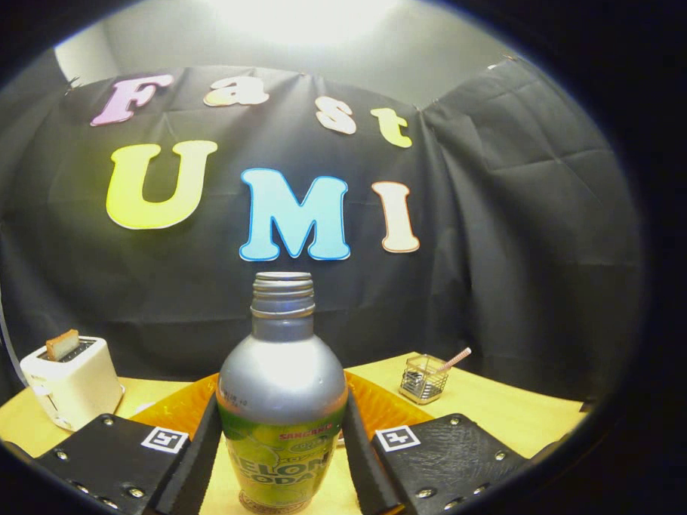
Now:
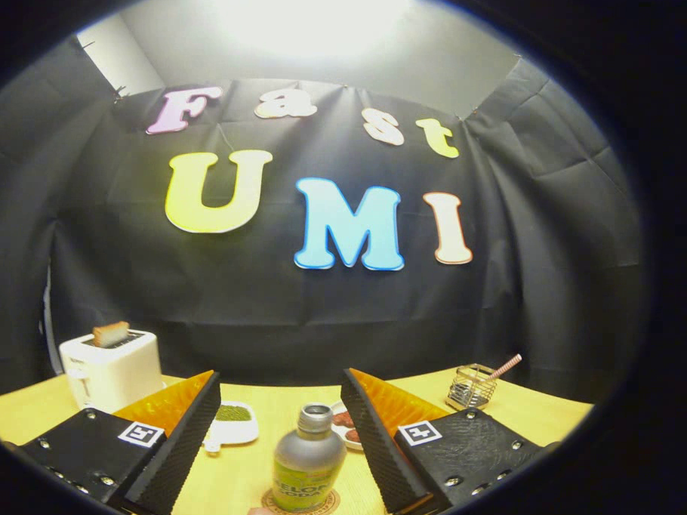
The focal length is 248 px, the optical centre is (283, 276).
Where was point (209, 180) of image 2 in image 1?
[151, 173]
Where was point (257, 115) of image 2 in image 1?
[206, 103]
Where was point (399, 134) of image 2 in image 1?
[352, 123]
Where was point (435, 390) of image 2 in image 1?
[388, 379]
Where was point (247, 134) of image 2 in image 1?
[193, 123]
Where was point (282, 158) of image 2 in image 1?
[228, 148]
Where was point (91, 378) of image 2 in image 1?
[55, 393]
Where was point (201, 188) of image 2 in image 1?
[142, 182]
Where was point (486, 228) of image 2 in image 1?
[435, 217]
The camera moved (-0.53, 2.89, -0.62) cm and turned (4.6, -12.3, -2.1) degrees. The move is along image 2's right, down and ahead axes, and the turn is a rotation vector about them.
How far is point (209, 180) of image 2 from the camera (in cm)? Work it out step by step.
Match in image 1: (151, 173)
Lens distortion: too large to triangulate
Depth ≈ 61.2 cm
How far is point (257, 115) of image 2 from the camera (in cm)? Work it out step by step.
Match in image 1: (206, 103)
Lens distortion: too large to triangulate
Depth ≈ 67.8 cm
